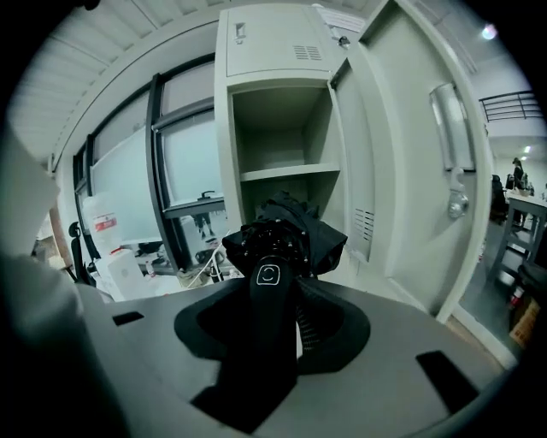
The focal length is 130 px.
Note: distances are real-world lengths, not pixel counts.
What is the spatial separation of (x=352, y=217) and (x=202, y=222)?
117.1 cm

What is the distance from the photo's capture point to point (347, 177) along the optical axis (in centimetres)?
26.5

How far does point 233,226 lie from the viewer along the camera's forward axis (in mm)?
286

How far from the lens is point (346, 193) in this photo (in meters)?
0.28

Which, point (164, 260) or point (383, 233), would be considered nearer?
point (383, 233)

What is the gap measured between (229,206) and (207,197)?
0.88m

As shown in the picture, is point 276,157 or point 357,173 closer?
point 357,173

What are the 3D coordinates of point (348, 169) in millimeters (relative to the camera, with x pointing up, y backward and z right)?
(107, -260, 166)

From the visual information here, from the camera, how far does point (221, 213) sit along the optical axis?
1.07m

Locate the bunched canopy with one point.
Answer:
(285, 236)

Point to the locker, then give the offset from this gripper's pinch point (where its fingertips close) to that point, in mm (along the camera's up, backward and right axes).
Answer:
(282, 141), offset (447, -512, 47)

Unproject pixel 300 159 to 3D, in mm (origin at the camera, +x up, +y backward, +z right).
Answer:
(305, -644, 135)

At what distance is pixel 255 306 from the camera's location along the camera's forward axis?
89mm

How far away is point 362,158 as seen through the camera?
20.2 centimetres

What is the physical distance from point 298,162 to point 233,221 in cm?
52.1

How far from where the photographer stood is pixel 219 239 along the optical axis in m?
1.13

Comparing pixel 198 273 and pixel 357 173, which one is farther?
pixel 198 273

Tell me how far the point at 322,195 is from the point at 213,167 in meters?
0.91

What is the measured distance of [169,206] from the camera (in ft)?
3.31
